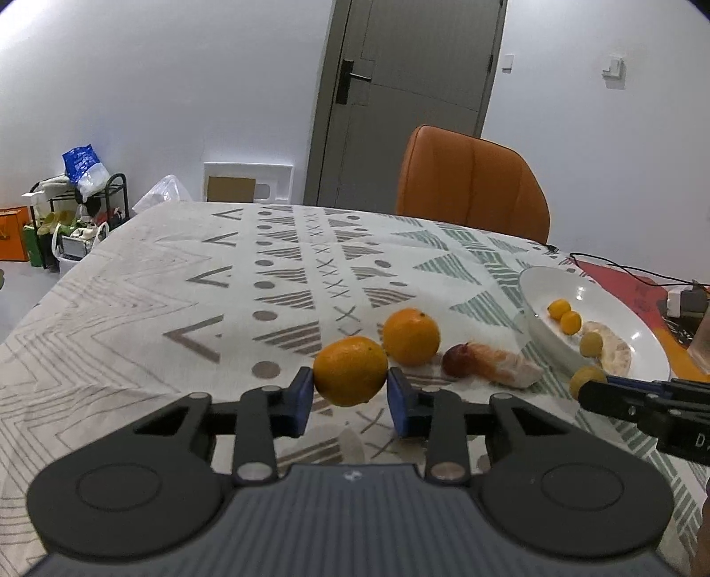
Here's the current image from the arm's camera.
the patterned tablecloth near (133, 311) observed depth = 22.1 centimeters.
the orange chair near (471, 187)–the patterned tablecloth near (133, 311) distance = 79.6 centimeters.
deeper of the small red fruit near (457, 361) and the orange chair near (471, 187) = The orange chair.
depth to the spot at pixel (127, 370) = 17.4 centimeters.
the spot at pixel (531, 65) / the spot at pixel (167, 445) distance = 174.1 centimeters.
the spot at pixel (531, 65) z-depth = 108.0 centimeters.
